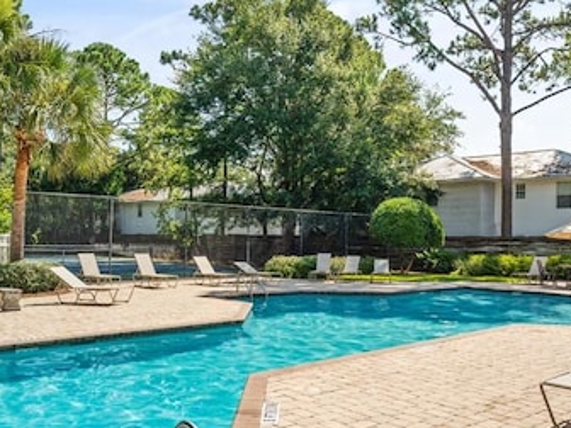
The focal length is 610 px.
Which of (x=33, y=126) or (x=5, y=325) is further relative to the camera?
(x=33, y=126)

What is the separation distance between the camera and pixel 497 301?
16.7 metres

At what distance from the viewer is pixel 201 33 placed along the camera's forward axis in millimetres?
29657

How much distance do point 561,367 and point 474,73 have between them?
2250cm

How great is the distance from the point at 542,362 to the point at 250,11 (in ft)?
74.5

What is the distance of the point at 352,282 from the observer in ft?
62.2

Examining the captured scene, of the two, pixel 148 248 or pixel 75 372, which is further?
pixel 148 248

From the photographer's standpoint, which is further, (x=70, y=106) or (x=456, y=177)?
(x=456, y=177)

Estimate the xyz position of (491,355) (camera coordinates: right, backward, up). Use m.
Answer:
(2.74, -7.96, -1.89)

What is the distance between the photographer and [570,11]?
82.1 feet

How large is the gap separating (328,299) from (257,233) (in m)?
6.35

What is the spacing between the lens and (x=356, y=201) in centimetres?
2566

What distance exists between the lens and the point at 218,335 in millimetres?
10768

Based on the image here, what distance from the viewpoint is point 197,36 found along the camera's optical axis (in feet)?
96.6

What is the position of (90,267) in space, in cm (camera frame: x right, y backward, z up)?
(-486, -1528, -135)

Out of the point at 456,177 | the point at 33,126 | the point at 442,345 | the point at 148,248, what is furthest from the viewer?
the point at 456,177

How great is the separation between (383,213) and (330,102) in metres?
5.22

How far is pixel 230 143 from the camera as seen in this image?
2533cm

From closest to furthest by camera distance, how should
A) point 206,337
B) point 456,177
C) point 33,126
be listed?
point 206,337, point 33,126, point 456,177

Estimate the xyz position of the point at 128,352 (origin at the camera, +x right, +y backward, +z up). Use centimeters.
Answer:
(-237, -917, -210)

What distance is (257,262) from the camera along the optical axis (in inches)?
872

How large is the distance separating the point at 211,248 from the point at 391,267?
25.0 ft

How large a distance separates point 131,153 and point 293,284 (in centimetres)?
2385
